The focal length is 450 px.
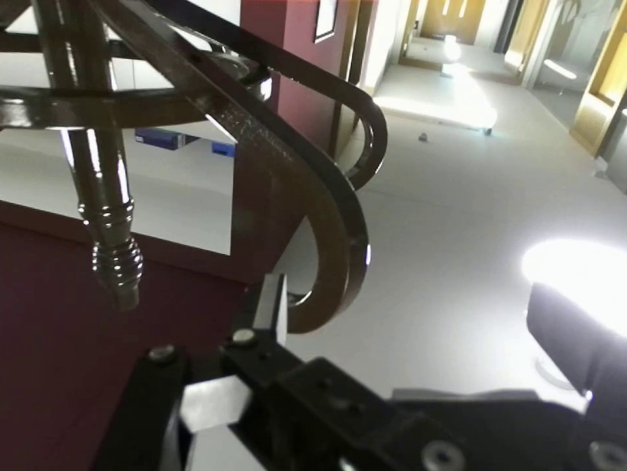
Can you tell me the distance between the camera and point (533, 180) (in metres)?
4.02

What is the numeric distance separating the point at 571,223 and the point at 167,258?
9.618 ft

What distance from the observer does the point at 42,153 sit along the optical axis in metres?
2.65

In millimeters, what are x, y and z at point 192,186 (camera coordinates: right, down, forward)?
(-682, -281, 2548)

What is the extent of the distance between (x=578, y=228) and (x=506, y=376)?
1.92 metres

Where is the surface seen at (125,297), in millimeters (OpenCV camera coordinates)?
(-175, 57, 418)

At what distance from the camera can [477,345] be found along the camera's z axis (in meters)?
2.07

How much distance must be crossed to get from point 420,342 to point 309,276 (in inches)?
24.72

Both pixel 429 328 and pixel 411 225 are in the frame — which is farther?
pixel 411 225

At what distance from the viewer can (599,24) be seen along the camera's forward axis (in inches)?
246.76

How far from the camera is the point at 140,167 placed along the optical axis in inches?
102.77

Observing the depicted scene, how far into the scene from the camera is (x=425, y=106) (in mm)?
5630

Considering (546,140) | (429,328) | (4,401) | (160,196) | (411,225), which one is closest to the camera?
(4,401)

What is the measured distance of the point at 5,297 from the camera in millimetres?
1888

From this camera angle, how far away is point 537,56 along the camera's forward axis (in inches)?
298.29

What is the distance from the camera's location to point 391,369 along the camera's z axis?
187.7 centimetres

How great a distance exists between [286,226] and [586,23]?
6.95 meters

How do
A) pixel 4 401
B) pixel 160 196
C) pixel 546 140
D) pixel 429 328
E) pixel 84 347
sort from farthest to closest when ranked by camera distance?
pixel 546 140
pixel 160 196
pixel 429 328
pixel 84 347
pixel 4 401

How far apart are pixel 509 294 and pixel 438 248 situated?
1.653ft

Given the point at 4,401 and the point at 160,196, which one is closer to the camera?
the point at 4,401

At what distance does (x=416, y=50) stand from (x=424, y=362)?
704.8 centimetres

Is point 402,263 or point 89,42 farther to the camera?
point 402,263

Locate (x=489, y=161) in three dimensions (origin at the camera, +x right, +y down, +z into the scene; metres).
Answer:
(1.713, -0.721, 4.315)
